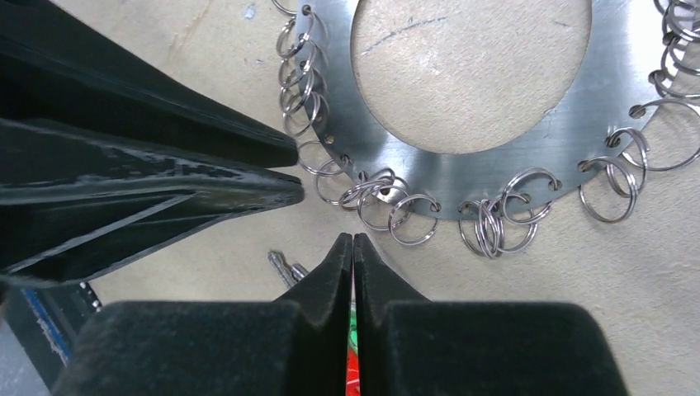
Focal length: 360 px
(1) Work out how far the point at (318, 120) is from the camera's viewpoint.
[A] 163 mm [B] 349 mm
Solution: [A] 163 mm
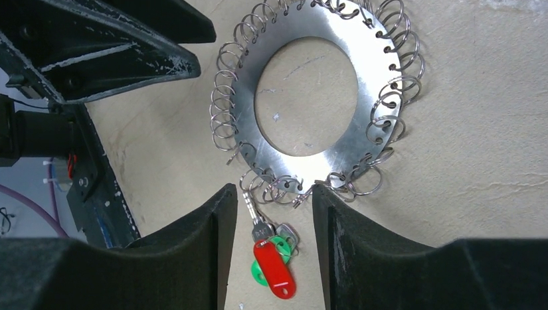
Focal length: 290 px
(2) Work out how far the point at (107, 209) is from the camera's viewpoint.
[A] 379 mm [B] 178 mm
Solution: [A] 379 mm
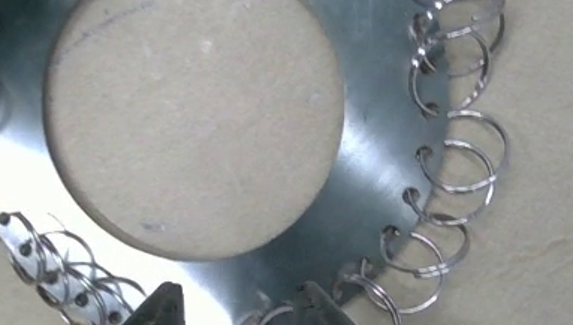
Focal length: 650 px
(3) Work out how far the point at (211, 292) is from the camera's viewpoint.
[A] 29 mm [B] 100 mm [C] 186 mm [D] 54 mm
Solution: [C] 186 mm
